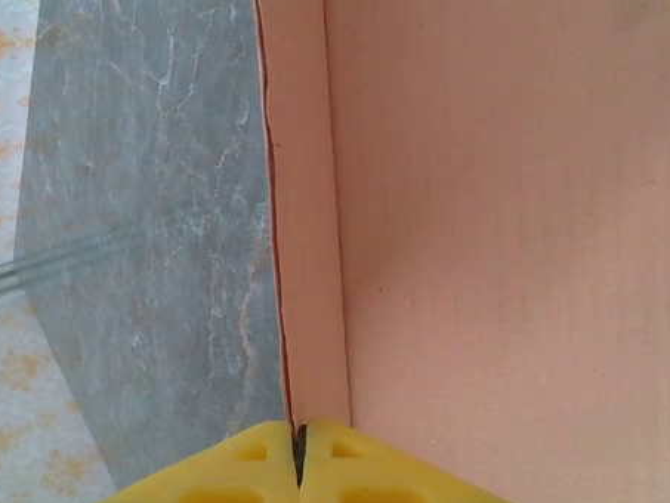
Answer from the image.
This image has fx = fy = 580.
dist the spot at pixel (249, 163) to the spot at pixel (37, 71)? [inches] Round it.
approximately 10 in
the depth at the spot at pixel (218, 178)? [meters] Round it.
approximately 0.28 m
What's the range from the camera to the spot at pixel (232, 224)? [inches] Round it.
approximately 11 in
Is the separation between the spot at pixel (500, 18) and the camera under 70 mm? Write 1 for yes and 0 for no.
0
